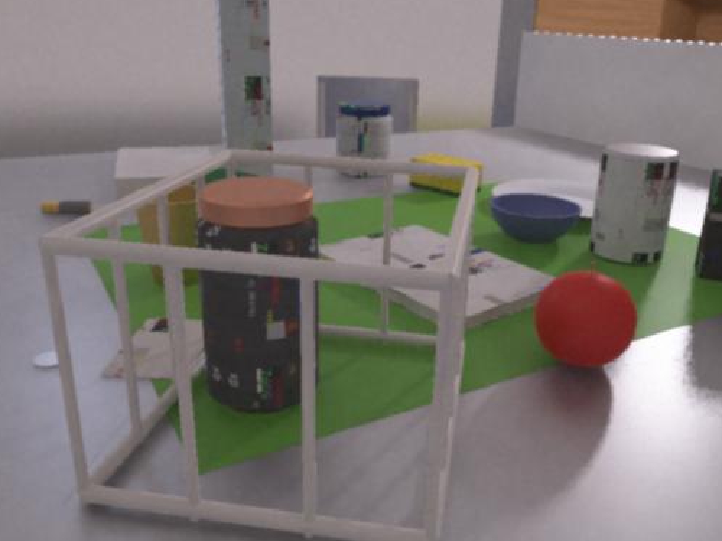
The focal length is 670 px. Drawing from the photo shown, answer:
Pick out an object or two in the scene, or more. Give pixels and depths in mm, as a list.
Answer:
- jar [364, 134]: 943 mm
- battery [67, 207]: 766 mm

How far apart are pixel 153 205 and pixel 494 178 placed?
0.585 metres

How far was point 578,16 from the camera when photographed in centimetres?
179.0

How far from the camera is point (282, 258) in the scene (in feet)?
0.864

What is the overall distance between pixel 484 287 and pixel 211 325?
0.840 ft

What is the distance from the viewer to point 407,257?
62.6 cm

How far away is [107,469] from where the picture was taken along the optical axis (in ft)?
1.123

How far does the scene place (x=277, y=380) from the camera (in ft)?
1.282

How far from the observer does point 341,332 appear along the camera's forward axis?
1.604 ft

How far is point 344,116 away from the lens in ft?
3.123

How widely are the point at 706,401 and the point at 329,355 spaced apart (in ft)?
0.821

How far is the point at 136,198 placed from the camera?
13.55 inches

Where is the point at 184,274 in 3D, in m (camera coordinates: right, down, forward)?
(-0.148, 0.004, 0.577)

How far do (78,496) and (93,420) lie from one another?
74 millimetres

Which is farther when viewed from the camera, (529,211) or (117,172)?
(117,172)

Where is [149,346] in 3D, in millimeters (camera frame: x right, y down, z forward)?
(-146, 53, 478)
